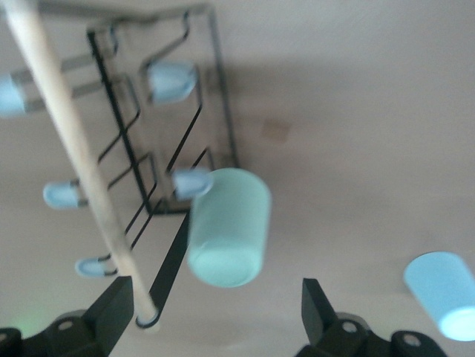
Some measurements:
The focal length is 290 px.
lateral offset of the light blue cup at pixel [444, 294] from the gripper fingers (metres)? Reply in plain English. Laterally, the light blue cup at pixel [444, 294] lies away from the gripper tips by 0.254m right.
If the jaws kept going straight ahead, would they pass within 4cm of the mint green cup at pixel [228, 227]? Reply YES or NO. YES.
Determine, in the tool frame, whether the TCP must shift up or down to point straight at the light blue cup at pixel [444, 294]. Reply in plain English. To aim directly at the light blue cup at pixel [444, 294], the end effector must shift, in its own frame, down.
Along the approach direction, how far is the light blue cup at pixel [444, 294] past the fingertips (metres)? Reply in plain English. Moving straight along its axis, the tool tip reaches the level of the light blue cup at pixel [444, 294] after 0.160m.
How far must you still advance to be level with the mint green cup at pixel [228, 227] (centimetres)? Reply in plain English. The gripper's remaining advance to be level with the mint green cup at pixel [228, 227] is 6.3cm.
